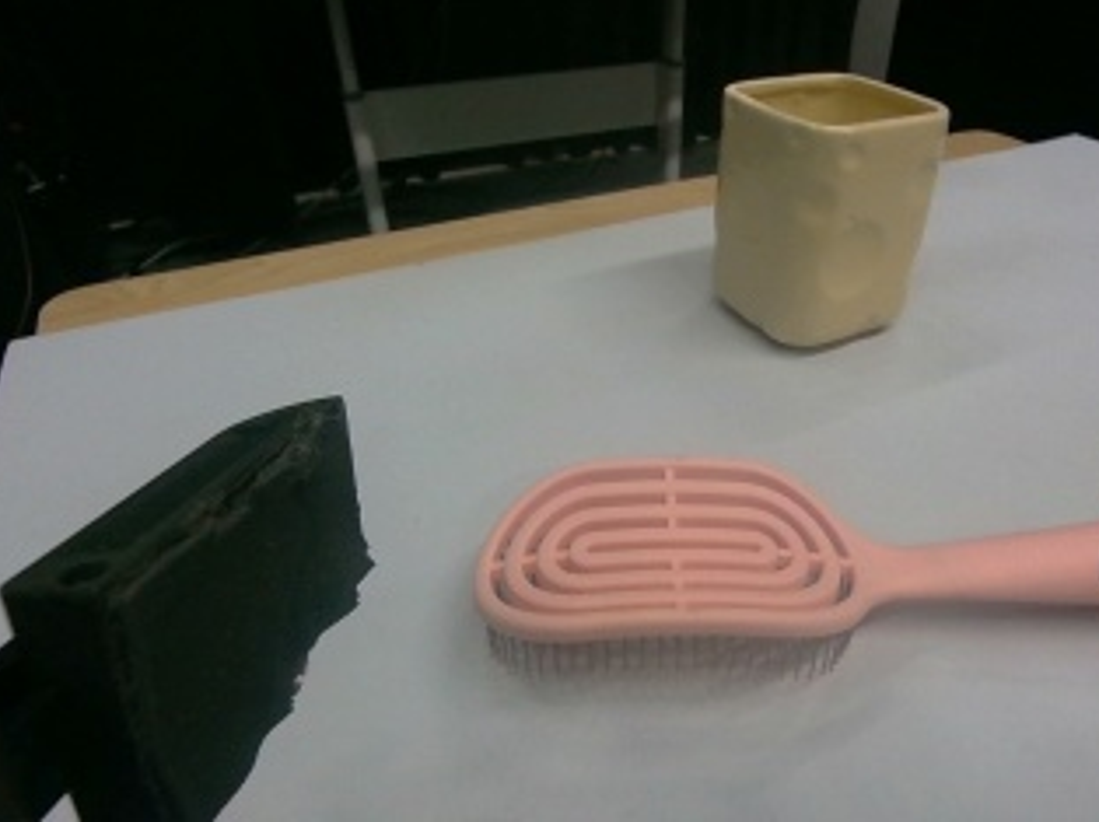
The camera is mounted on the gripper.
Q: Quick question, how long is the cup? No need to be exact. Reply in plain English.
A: Along its longest axis, the cup measures 14 centimeters.
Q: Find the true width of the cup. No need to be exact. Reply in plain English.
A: The real width of the cup is roughly 10 centimeters.
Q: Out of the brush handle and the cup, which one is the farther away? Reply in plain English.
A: Between the cup and the brush handle, the one that lies farther from the camera is the cup.
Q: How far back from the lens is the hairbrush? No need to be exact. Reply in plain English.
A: The hairbrush sits 22 centimeters from the camera.
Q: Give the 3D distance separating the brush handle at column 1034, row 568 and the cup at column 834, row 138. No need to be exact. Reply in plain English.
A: As the crow flies, the brush handle at column 1034, row 568 to the cup at column 834, row 138 is 18 centimeters.
